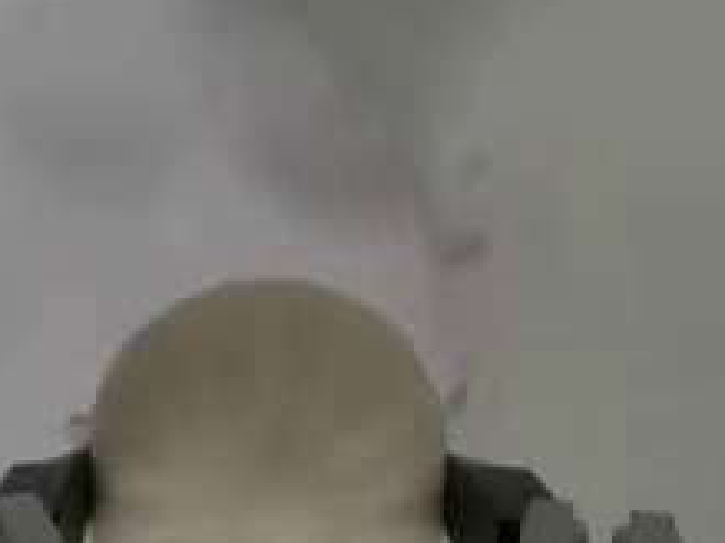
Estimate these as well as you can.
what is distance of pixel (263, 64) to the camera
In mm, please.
373 mm

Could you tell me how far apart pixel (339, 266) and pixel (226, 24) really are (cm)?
9.3 cm

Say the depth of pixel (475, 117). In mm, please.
414 mm

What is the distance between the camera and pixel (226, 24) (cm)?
37.1 cm

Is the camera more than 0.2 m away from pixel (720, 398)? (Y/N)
Y

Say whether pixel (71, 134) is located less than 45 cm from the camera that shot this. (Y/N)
Y

